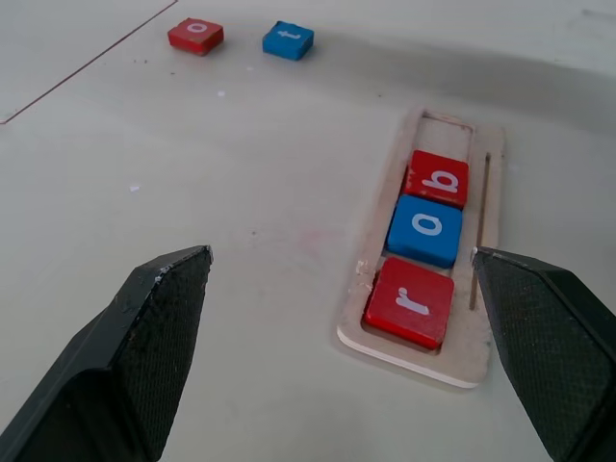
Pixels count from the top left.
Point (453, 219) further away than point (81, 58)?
no

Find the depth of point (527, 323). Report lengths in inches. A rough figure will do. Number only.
3

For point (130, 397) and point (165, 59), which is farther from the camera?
point (165, 59)

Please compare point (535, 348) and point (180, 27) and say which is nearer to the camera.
point (535, 348)

